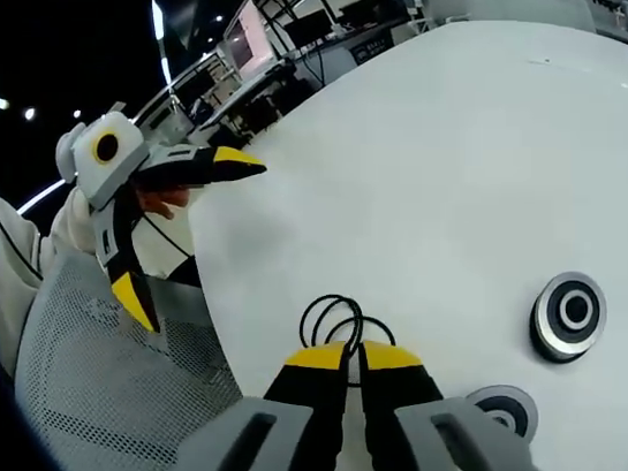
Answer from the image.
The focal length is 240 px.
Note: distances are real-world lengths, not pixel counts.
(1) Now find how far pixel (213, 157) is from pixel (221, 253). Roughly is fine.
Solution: approx 13 cm
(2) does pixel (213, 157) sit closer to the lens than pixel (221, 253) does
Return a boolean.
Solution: true
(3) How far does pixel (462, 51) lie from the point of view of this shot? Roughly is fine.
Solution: Close to 32 cm.
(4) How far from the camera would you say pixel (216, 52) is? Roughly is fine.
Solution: Roughly 385 cm from the viewpoint.
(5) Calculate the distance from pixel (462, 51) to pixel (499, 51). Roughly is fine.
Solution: Close to 8 cm.
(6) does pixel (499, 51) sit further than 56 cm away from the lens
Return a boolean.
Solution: false
